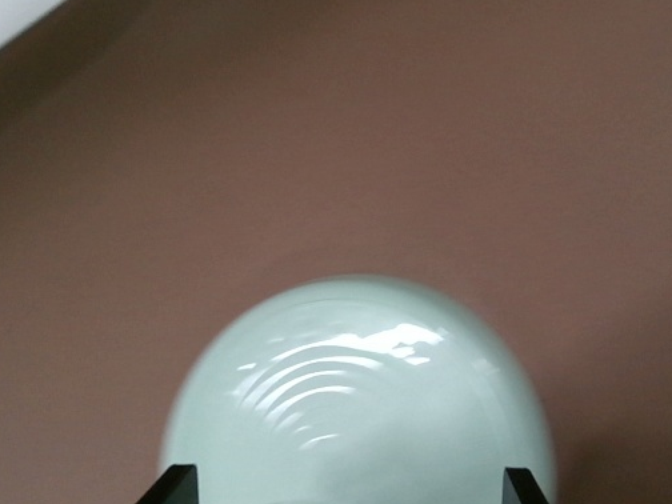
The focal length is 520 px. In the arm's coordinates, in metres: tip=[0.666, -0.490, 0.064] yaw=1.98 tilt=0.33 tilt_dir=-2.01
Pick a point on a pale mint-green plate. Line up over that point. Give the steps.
Pale mint-green plate: at (351, 423)
Where the gripper would land: (393, 447)
Gap right in the picture: about -0.018 m
Gap up in the picture: about 0.010 m
Picture right, in the arm's axes = (cos(yaw), sin(yaw)) = (cos(1.98), sin(1.98)) = (-0.398, 0.917)
Picture up, in the arm's axes = (-sin(yaw), cos(yaw)) = (-0.917, -0.398)
Move = gap right * picture right + gap up * picture up = -0.018 * (-0.398, 0.917) + 0.010 * (-0.917, -0.398) = (-0.002, -0.020) m
New position = tip + move = (0.666, -0.490) + (-0.002, -0.020) = (0.664, -0.510) m
Length of the move = sqrt((-0.002)^2 + (-0.020)^2) = 0.02010 m
Lined up before moving (within 0.02 m)? 0.02010 >= 0.02, so no
